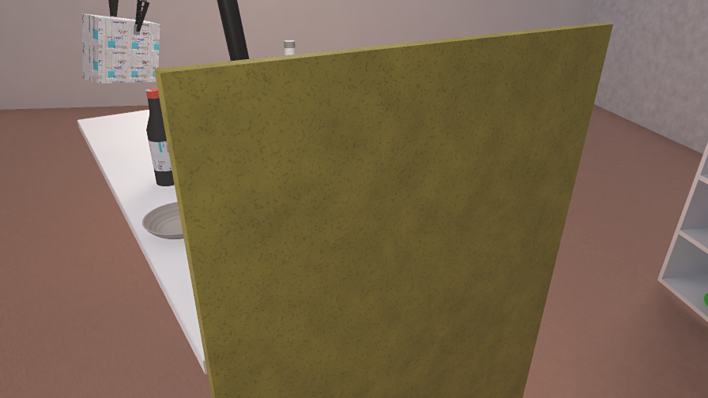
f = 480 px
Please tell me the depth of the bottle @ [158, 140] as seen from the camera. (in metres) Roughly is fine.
1.1 metres

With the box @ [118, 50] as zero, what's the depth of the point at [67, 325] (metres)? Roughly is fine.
0.4 metres

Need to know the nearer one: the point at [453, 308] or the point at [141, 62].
The point at [453, 308]

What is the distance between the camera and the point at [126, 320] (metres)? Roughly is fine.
1.7 metres

